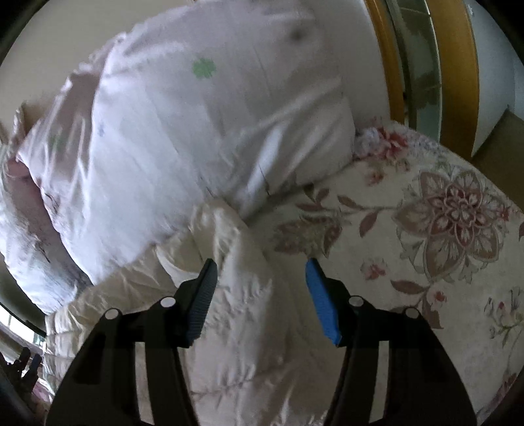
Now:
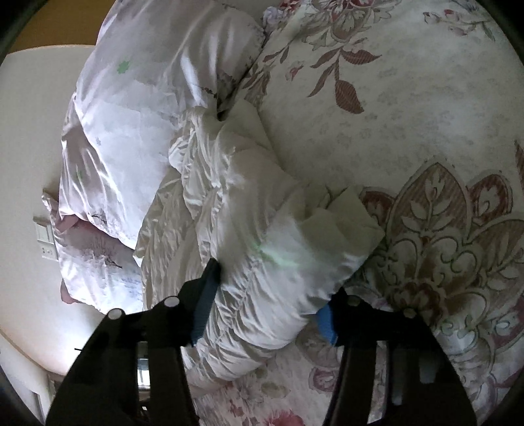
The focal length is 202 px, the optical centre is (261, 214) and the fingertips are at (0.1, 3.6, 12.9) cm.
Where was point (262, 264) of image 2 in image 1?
out of view
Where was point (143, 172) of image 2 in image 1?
[130, 220]
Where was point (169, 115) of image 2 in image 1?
[208, 187]
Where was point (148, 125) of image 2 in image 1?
[175, 177]
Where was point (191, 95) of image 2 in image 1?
[247, 180]
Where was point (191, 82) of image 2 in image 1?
[260, 165]
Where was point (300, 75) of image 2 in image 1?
[378, 286]
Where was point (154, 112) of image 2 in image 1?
[194, 169]
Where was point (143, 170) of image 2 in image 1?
[132, 219]
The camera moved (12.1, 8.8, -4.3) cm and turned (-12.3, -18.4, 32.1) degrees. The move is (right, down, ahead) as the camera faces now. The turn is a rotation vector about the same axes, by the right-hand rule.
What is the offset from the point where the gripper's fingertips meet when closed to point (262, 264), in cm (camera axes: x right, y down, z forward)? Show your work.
In image 1: out of view, so can't triangulate
Estimated depth ≈ 9.2 cm
Right of the camera = (x − centre x) × depth ÷ focal length = (262 − 261) × 9.2 ÷ 202 = 0.0 cm
Down from the camera = (y − centre y) × depth ÷ focal length = (264 − 214) × 9.2 ÷ 202 = 2.3 cm
From the fingertips = (right, down, depth) − fingertips = (0.0, 2.3, 9.2) − (0.1, 3.6, 12.9) = (-0.1, -1.3, -3.7) cm
Would closing now pinch that exact spot? no
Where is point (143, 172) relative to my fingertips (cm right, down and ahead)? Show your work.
In image 1: (130, 220)
Lens distortion: too large to triangulate
Estimated depth ≈ 28.1 cm
Right of the camera ≈ -19.1 cm
Down from the camera ≈ -6.7 cm
From the fingertips = (right, down, depth) − fingertips = (-19.1, -6.7, 28.1) − (0.1, 3.6, 12.9) = (-19.2, -10.3, 15.2) cm
Would closing now pinch that exact spot? no
